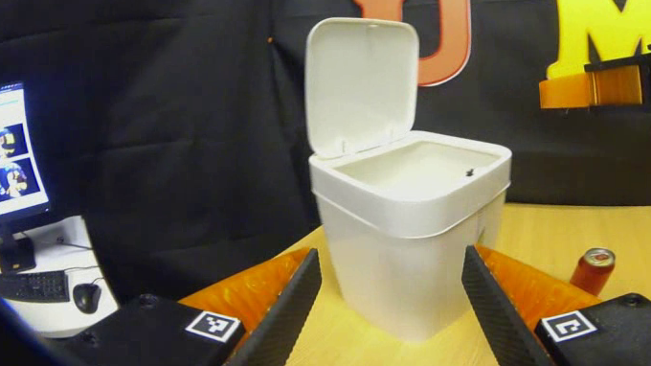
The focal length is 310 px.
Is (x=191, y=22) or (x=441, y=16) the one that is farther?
(x=191, y=22)

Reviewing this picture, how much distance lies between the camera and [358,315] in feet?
1.442

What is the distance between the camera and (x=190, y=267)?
89.1 centimetres

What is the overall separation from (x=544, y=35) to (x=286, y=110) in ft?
2.379

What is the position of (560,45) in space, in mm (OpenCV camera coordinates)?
(461, -298, 417)

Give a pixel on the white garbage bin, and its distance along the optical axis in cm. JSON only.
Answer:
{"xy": [401, 235], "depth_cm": 26.0}

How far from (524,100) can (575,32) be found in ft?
0.682

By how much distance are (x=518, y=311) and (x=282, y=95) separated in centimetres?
88.2

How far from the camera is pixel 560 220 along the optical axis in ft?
1.782

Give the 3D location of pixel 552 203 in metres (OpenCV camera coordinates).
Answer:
(0.544, 0.085, 0.603)

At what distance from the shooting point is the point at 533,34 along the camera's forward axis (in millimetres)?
442

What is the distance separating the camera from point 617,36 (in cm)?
32.6

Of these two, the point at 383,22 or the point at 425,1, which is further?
the point at 425,1

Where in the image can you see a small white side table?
[66, 321]

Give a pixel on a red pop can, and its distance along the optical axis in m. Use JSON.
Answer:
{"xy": [593, 270], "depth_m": 0.284}

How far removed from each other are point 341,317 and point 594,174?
62.8 centimetres

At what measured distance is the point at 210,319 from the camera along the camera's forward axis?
85 mm

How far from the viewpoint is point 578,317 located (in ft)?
0.201

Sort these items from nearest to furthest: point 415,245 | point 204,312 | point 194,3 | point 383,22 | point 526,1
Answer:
1. point 204,312
2. point 415,245
3. point 383,22
4. point 526,1
5. point 194,3

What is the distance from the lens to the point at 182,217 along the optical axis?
84.0 centimetres
